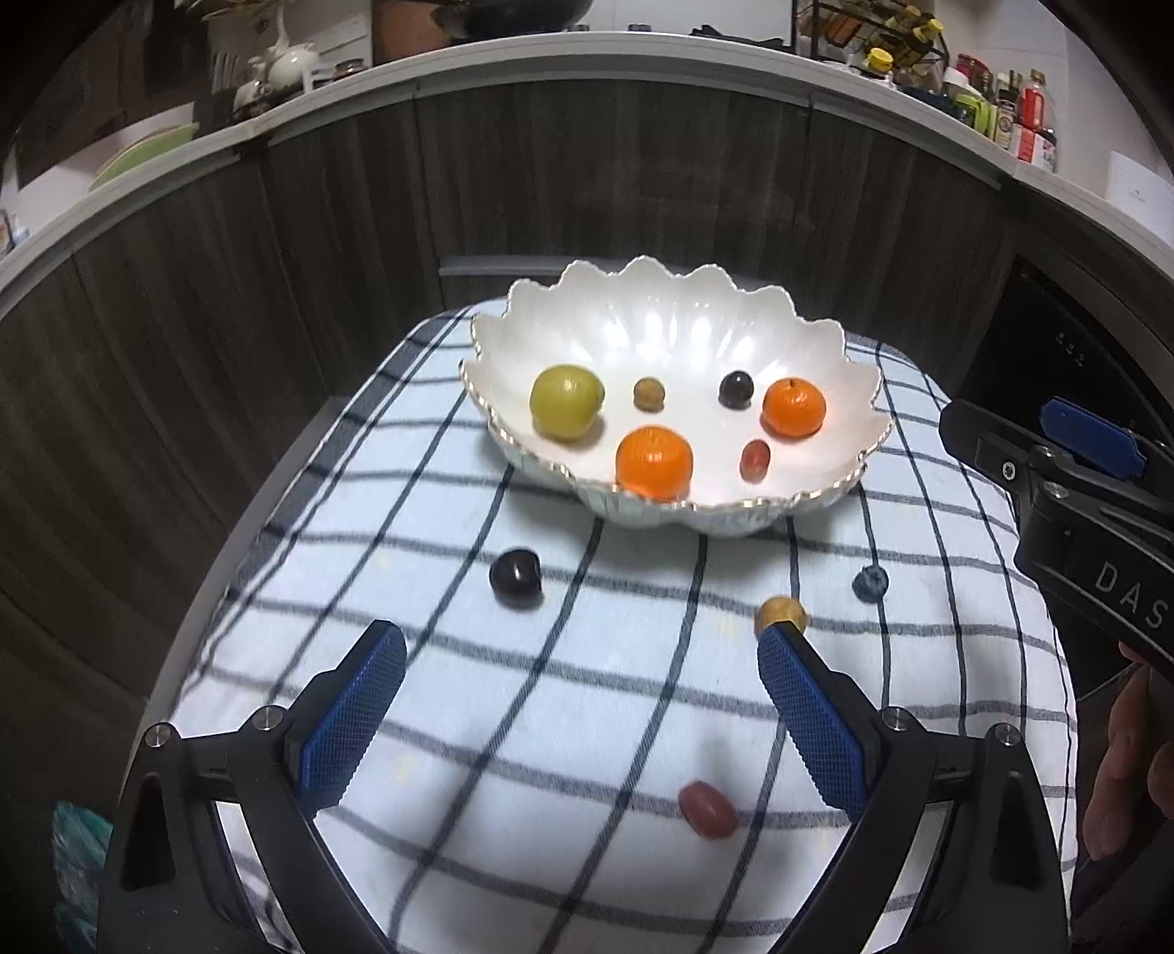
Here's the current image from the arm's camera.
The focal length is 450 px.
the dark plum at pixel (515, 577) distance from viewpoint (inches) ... 8.5
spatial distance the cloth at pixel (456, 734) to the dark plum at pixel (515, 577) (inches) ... 3.2
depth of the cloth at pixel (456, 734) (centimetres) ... 18.1
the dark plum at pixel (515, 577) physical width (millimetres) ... 26
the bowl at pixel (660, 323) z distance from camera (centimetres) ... 37.1
